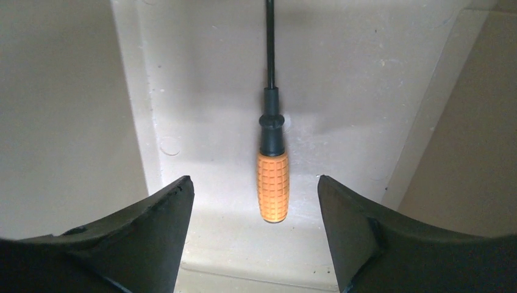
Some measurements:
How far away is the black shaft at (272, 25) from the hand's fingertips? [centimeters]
8.5 cm in a straight line.
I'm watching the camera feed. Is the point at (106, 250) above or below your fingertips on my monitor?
In the picture, the point at (106, 250) is below the fingertips.
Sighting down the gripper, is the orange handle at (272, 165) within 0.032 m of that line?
Yes.
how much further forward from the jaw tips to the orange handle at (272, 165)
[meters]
It's 0.019 m.
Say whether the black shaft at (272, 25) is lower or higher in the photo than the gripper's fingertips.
The black shaft at (272, 25) is higher in the photo.
